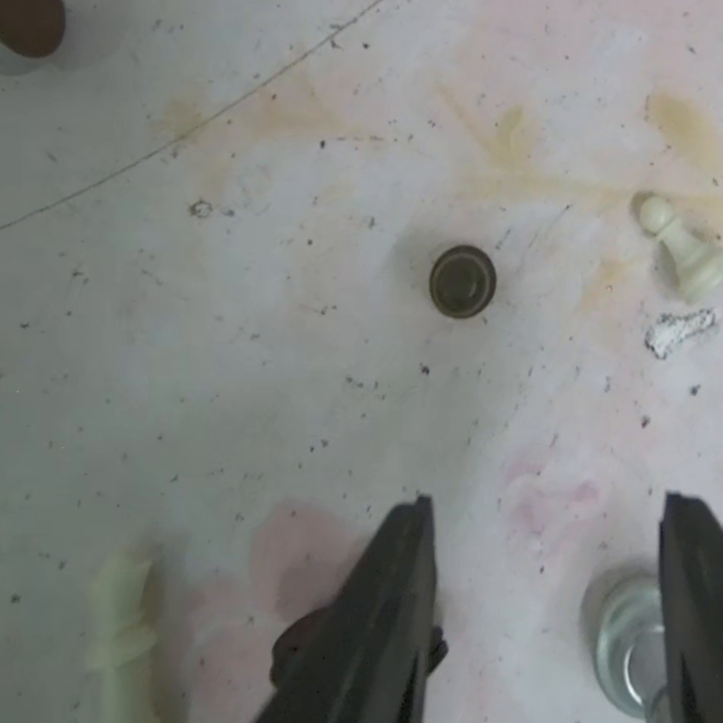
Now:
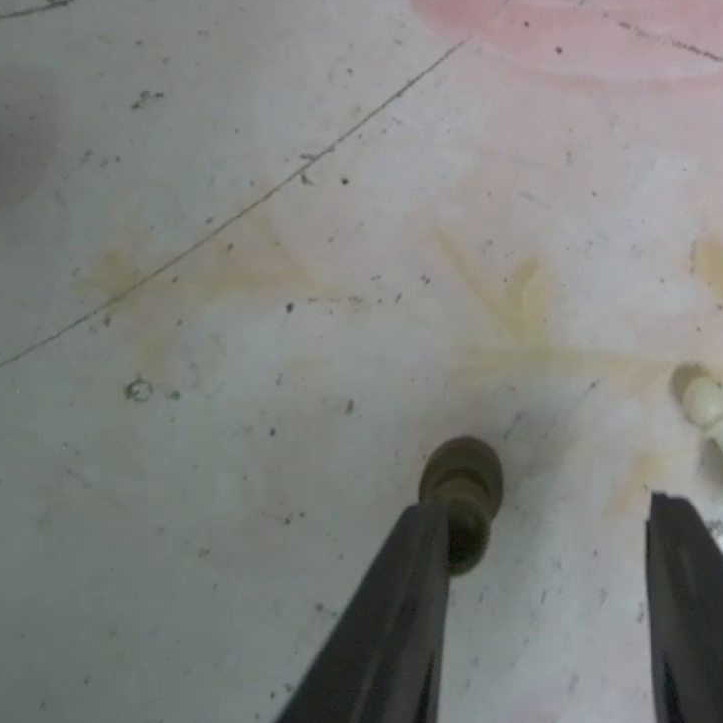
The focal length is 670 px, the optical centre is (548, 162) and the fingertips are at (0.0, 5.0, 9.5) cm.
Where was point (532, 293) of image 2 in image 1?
[518, 135]
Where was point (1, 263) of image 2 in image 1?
[88, 108]
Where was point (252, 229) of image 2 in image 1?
[292, 83]
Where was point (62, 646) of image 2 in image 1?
[140, 409]
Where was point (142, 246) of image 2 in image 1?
[203, 95]
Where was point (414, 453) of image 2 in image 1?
[424, 259]
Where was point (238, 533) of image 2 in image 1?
[283, 322]
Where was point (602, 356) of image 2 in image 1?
[574, 184]
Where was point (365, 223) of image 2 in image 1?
[383, 79]
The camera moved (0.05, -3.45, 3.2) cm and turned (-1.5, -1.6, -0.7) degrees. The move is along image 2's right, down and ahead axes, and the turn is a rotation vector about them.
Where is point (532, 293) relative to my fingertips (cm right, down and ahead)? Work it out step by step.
Same point in image 1: (518, 135)
Lens distortion: small
With the camera's turn undone = (518, 135) rotated by (1.5, 1.6, 0.7) degrees = (537, 117)
Shift in y = 117 - 293 = -176 px
Pixels from centre = 117 - 162 = -45 px
Depth = (focal length · move down - pixels from centre · move ahead) / shift = (670 · (-3.45) - (-45) · 3.2) / (-176) = (-2311.5 - (-144)) / (-176) = -2167.5 / (-176) = 12.3 cm
Right of the camera = (x - centre x) · depth / focal length = (532 - 548) · 12.3 / 670 = -0.3 cm
Down from the camera = (y - centre y) · depth / focal length = (293 - 162) · 12.3 / 670 = 2.4 cm
Offset = (right, down, depth) - fingertips = (-0.3, 2.4, 12.3) - (0.0, 5.0, 9.5) = (-0.3, -2.6, 2.8) cm
Would closing now pinch that exact spot? no
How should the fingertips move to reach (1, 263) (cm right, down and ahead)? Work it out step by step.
Same point in image 1: (88, 108)
Lens distortion: small
With the camera's turn undone = (88, 108) rotated by (1.5, 1.6, 0.7) degrees = (115, 86)
Shift in y = 86 - 263 = -177 px
Pixels from centre = 86 - 162 = -76 px
Depth = (focal length · move down - pixels from centre · move ahead) / shift = (670 · (-3.45) - (-76) · 3.2) / (-177) = (-2311.5 - (-243.2)) / (-177) = -2068.3 / (-177) = 11.7 cm
Right of the camera = (x - centre x) · depth / focal length = (1 - 548) · 11.7 / 670 = -9.6 cm
Down from the camera = (y - centre y) · depth / focal length = (263 - 162) · 11.7 / 670 = 1.8 cm
Offset = (right, down, depth) - fingertips = (-9.6, 1.8, 11.7) - (0.0, 5.0, 9.5) = (-9.6, -3.2, 2.2) cm
Would closing now pinch that exact spot? no
